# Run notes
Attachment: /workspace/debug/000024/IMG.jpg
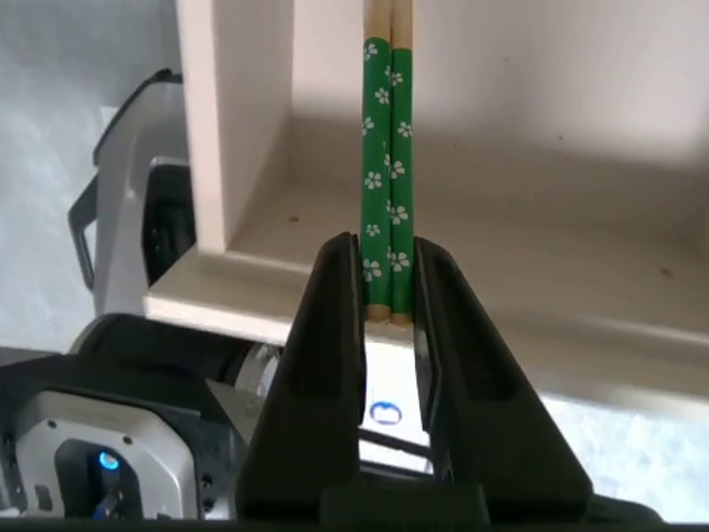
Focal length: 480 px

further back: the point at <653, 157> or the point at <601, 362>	The point at <653, 157>.
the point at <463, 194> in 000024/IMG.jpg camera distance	396 mm.
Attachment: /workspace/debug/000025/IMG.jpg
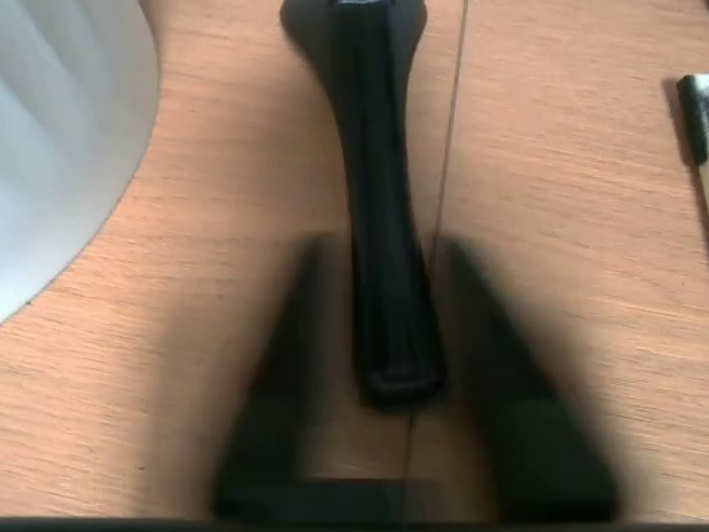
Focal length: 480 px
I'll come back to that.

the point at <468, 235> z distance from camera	155 mm.
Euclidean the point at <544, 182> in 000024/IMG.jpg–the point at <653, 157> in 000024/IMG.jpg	77 mm.
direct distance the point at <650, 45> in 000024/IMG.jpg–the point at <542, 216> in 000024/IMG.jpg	136 mm.
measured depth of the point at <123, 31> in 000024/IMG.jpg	731 mm.
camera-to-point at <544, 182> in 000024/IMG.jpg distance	383 mm.
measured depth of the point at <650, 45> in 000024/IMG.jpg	334 mm.
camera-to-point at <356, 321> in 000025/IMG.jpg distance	139 mm.
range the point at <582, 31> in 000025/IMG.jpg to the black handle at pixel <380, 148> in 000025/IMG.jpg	101 mm.
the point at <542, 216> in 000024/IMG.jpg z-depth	384 mm.
